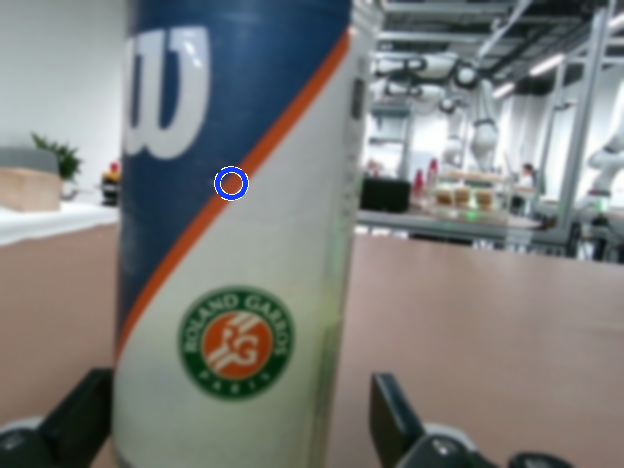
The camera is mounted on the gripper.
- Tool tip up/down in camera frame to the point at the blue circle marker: up
